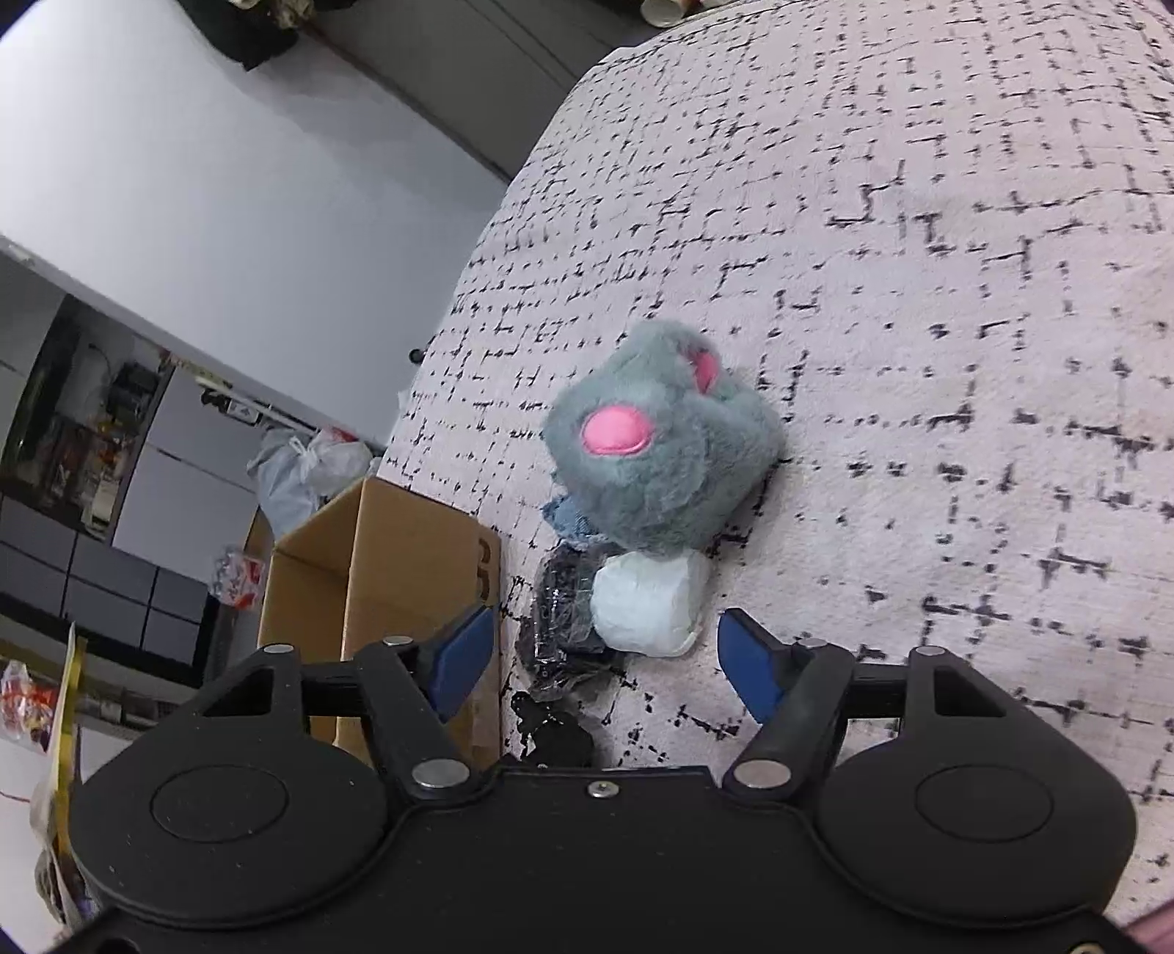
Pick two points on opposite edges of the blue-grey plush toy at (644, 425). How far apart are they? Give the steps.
Physical span ≈ 7.1 cm
Edges: (593, 371), (728, 516)
Span in pixels = √((728 − 593)² + (516 − 371)²) = 198 px
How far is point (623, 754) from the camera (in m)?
0.214
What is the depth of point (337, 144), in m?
1.140
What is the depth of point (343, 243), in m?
1.225
